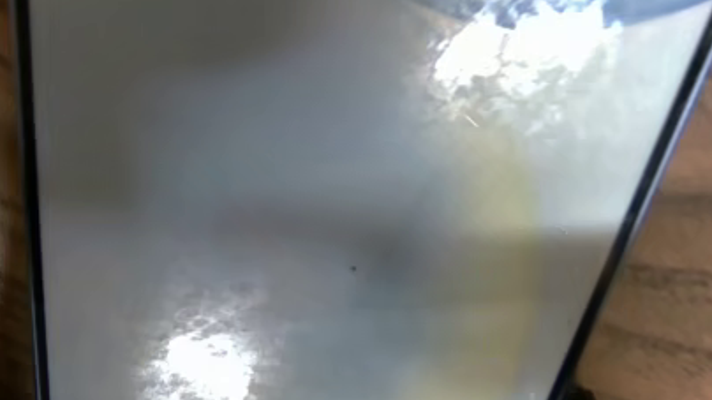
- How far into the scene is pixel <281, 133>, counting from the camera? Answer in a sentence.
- Pixel <281, 133> lies at roughly 7.4 cm from the camera.
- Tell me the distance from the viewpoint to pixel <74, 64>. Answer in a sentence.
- The distance from the camera to pixel <74, 64> is 6.8 cm.
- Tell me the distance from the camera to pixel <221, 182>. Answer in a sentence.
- Judging by eye, pixel <221, 182> is 7.6 cm from the camera.
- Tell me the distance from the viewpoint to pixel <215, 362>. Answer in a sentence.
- The depth at pixel <215, 362> is 8.7 cm.
